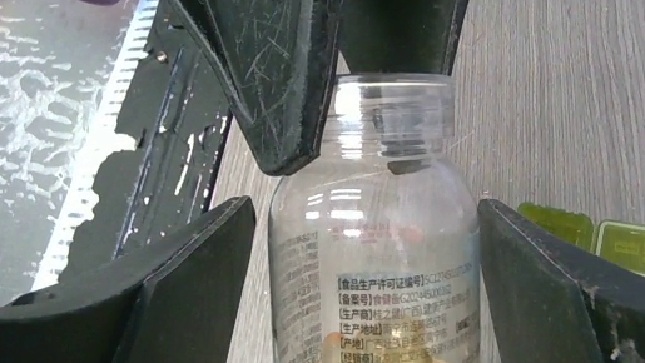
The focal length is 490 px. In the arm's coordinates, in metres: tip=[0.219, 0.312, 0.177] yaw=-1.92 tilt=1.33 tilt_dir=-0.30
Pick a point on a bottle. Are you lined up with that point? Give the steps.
Bottle: at (375, 232)
Going straight down, the gripper lands at: (363, 208)
Offset right in the image ≈ 0.012 m
Offset up in the image ≈ -0.022 m
Image right, in the arm's axes = (cos(yaw), sin(yaw)) = (cos(-1.92), sin(-1.92)) = (-0.342, -0.940)
Image up, in the arm's axes = (-sin(yaw), cos(yaw)) = (0.940, -0.342)
Move = offset right · image right + offset up · image up = 0.012 · (-0.342, -0.940) + (-0.022) · (0.940, -0.342) = (-0.025, -0.004) m
Goal = tip + move = (0.219, 0.312) + (-0.025, -0.004) = (0.194, 0.308) m
Length of the move = √((-0.025)² + (-0.004)²) = 0.025 m
Lined up (within 0.02 m)? 0.025 ≥ 0.02, so no
